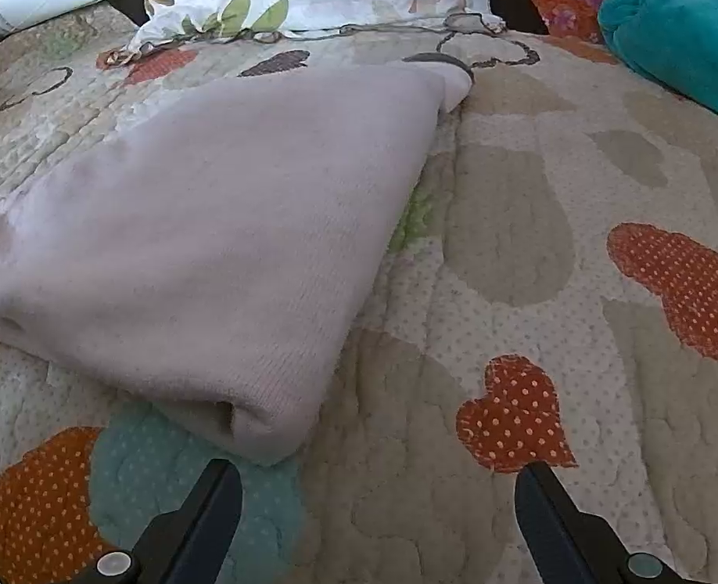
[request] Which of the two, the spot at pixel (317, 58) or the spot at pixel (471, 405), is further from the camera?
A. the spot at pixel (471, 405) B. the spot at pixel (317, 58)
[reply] B
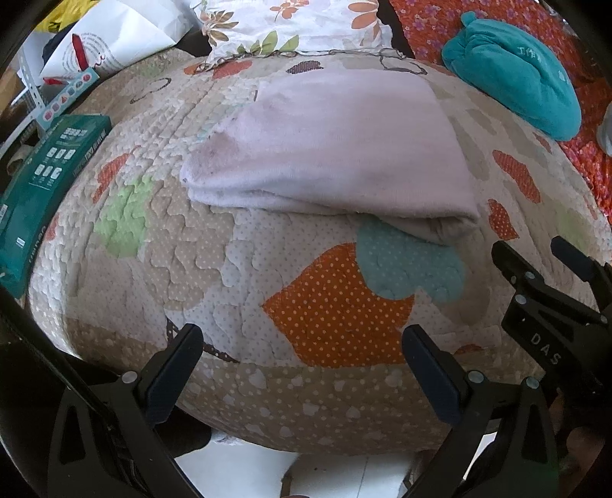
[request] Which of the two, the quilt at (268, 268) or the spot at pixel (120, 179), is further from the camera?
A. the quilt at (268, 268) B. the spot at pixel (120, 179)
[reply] B
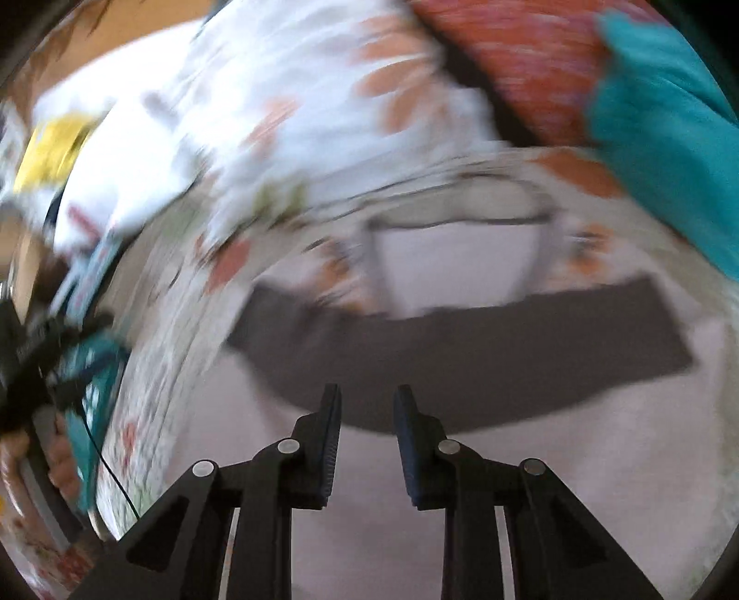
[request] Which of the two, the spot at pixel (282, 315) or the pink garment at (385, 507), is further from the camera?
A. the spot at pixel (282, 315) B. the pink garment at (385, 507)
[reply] A
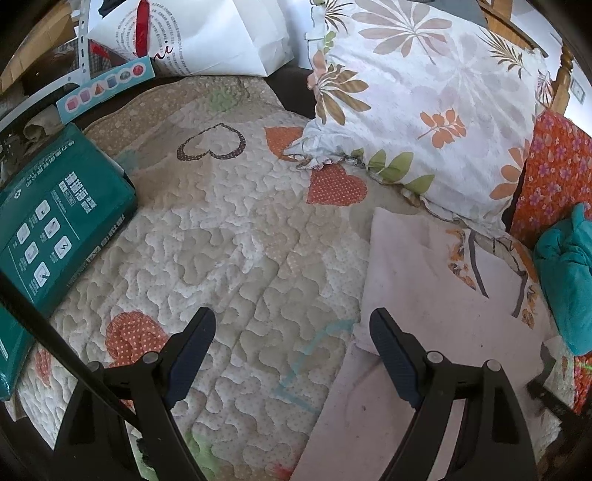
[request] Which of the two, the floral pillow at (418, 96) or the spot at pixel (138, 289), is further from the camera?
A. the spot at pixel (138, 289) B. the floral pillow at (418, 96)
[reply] B
